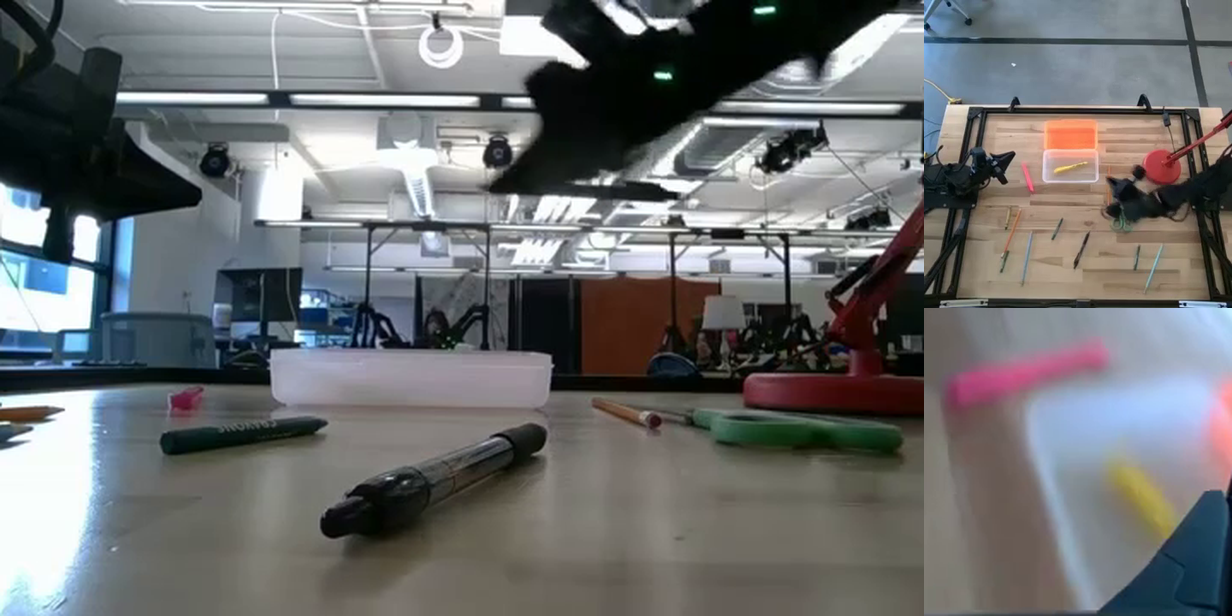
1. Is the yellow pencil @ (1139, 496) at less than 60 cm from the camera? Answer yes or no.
yes
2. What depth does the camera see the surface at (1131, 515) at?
30.0 cm
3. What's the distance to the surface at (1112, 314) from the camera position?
45.4 cm
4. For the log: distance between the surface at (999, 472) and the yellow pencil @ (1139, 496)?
8.5 cm
